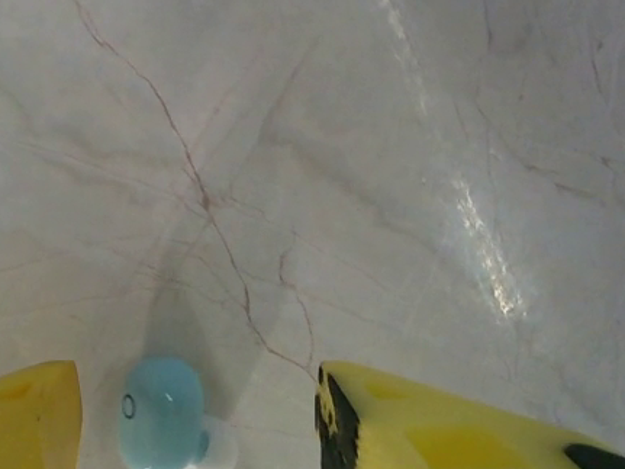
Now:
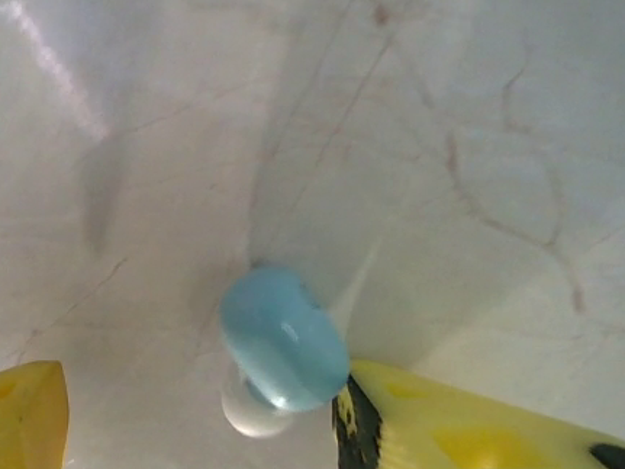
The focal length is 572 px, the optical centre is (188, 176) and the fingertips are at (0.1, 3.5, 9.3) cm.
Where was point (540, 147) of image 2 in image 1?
[301, 298]
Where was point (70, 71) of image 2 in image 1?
out of view
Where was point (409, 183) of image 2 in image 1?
[219, 319]
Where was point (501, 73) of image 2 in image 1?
[278, 248]
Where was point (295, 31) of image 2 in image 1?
[147, 206]
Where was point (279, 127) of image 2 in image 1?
[129, 273]
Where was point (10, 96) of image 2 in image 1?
out of view
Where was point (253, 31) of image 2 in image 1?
[117, 202]
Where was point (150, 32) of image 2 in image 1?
[40, 193]
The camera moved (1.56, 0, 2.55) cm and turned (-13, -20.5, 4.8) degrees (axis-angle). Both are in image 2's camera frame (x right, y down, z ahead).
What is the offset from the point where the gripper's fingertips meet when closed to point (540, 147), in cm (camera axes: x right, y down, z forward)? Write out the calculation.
In image 1: (301, 298)
Lens distortion: small
Corrected for the turn = (301, 298) rotated by (13, 20.5, -4.8) degrees = (542, 153)
Parallax in y = 153 - 147 = 6 px, too small to triangulate
Estimated depth: about 7.6 cm
Right of the camera = (x - centre x) * depth / focal length = (540 - 188) * 7.6 / 572 = 4.7 cm
Down from the camera = (y - centre y) * depth / focal length = (147 - 176) * 7.6 / 572 = -0.4 cm
Offset = (right, down, depth) - fingertips = (4.7, -0.4, 7.6) - (0.1, 3.5, 9.3) = (4.6, -3.9, -1.7) cm
Between the fingers? no
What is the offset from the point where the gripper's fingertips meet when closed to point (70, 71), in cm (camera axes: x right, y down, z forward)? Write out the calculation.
In image 1: out of view, so can't triangulate
Estimated depth: about 8.4 cm
Right of the camera = (x - centre x) * depth / focal length = (70 - 188) * 8.4 / 572 = -1.7 cm
Down from the camera = (y - centre y) * depth / focal length = (71 - 176) * 8.4 / 572 = -1.5 cm
Offset = (right, down, depth) - fingertips = (-1.7, -1.5, 8.4) - (0.1, 3.5, 9.3) = (-1.8, -5.0, -0.9) cm
Between the fingers? no
